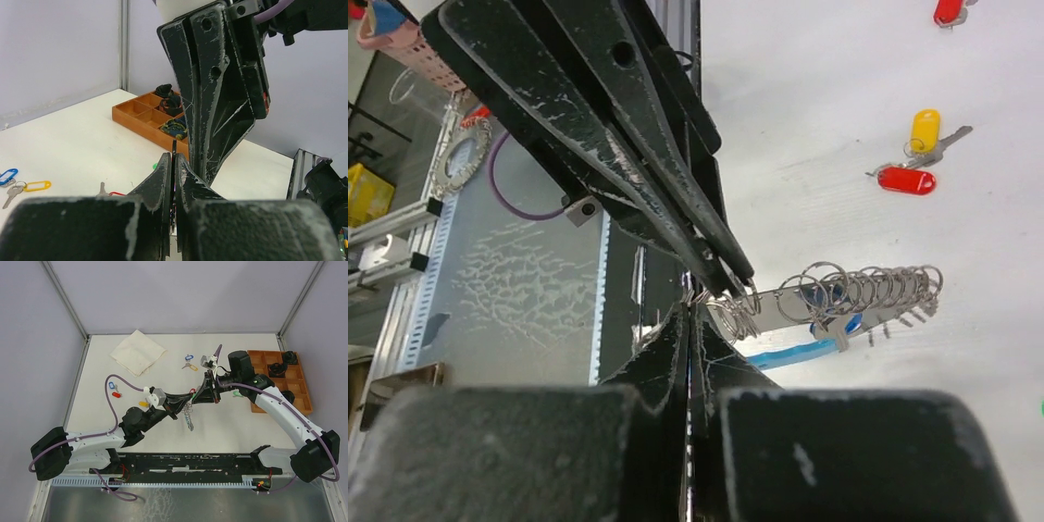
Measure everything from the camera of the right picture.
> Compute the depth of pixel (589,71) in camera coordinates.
13.6 centimeters
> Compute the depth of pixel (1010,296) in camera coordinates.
31.9 centimeters
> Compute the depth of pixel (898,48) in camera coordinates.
44.1 centimeters
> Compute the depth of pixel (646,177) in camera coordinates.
13.1 centimeters
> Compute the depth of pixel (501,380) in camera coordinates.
53.1 centimeters
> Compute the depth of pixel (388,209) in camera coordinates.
267.4 centimeters
